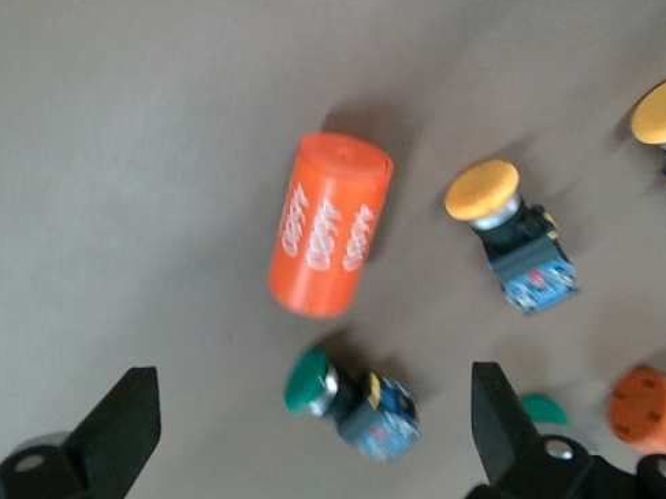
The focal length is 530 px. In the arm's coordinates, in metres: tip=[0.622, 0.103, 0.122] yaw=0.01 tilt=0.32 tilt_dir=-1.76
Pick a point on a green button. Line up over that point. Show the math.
Green button: at (350, 401)
Where the gripper would land: (341, 235)
Gap right in the picture ≈ 0.001 m
Gap up in the picture ≈ -0.124 m
Picture right, in the arm's axes = (cos(yaw), sin(yaw)) = (cos(0.01), sin(0.01)) = (1.000, 0.010)
Picture up, in the arm's axes = (-sin(yaw), cos(yaw)) = (-0.010, 1.000)
Move = gap right × picture right + gap up × picture up = 0.001 × (1.000, 0.010) + (-0.124) × (-0.010, 1.000) = (0.002, -0.124) m
Goal = tip + move = (0.622, 0.103) + (0.002, -0.124) = (0.624, -0.021) m
Length of the move = √(0.002² + (-0.124)²) = 0.124 m
Lined up already (within 0.02 m)? 0.124 ≥ 0.02, so no
